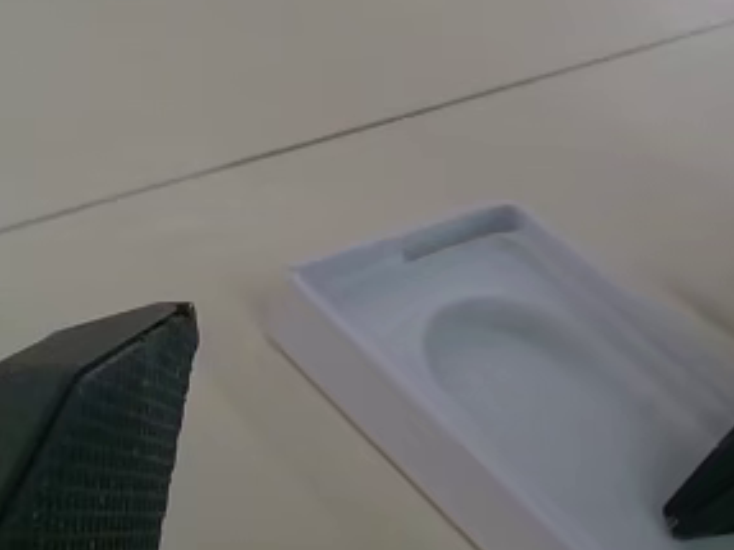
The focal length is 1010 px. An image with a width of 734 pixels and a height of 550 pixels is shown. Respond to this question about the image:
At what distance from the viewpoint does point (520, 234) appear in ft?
1.068

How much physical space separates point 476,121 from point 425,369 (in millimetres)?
164

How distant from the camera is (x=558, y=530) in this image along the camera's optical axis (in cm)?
21.5

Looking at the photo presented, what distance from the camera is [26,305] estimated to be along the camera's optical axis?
24.1 cm

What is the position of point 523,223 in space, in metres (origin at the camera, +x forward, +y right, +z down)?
(0.325, 0.051, -0.017)

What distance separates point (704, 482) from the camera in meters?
0.227

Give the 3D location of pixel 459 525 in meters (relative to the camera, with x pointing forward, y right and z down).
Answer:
(0.222, 0.020, 0.055)

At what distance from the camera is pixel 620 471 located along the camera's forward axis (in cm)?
25.0

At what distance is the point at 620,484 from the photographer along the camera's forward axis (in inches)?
9.73

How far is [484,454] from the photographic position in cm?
22.7

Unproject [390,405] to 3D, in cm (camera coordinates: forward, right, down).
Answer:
(23.7, 0.6, 3.0)

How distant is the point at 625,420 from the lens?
268 millimetres

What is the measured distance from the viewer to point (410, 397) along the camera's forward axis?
23.6cm
